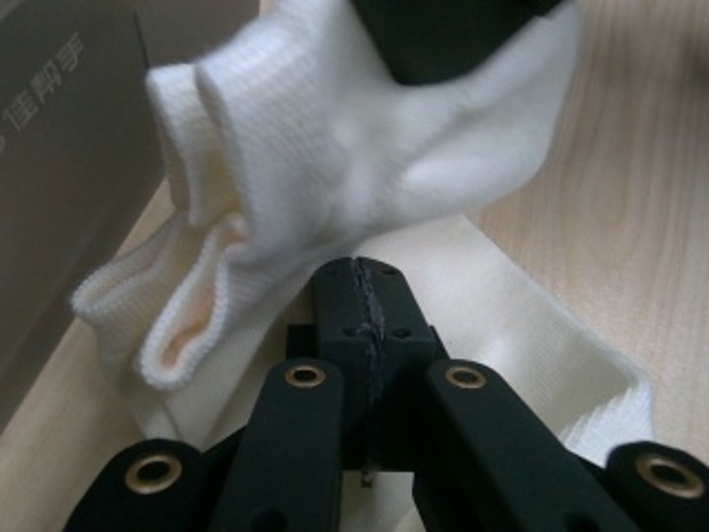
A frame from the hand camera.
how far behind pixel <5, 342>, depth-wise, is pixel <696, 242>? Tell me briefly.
Roughly 6.2 cm farther from the camera.
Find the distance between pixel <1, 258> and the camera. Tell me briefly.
I'd say 7.3 cm.
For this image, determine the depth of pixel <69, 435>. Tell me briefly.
9.7 cm or so.
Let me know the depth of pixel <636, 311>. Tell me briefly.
13.2 cm from the camera.
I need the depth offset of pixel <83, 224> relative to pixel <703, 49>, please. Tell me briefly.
Approximately -9.0 cm.
